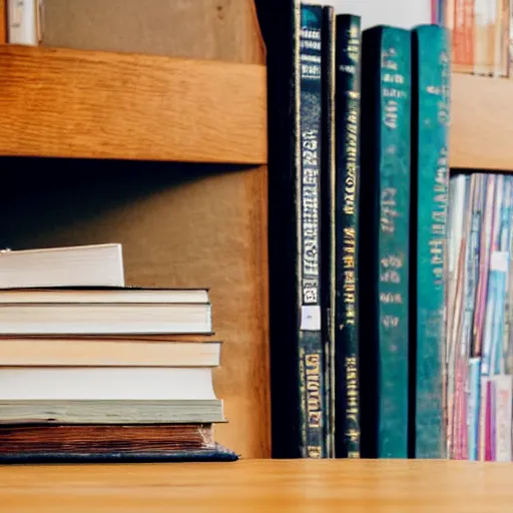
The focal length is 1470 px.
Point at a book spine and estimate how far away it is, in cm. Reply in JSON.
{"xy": [309, 236], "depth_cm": 91.2}
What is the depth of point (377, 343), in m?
0.94
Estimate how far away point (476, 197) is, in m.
1.02
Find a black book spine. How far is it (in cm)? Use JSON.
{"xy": [329, 218], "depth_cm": 92.2}
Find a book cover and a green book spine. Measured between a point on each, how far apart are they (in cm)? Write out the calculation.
Book cover: at (428, 232), depth ≈ 95.1 cm
Green book spine: at (346, 233), depth ≈ 93.0 cm
Offset in the image plane ≈ 5.4 cm
Depth offset = 95.1 - 93.0 = 2.1 cm
Straight-line distance = √(offset in the image plane² + depth offset²) = √(5.4² + 2.1²) = 5.8 cm
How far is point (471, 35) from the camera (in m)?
1.06
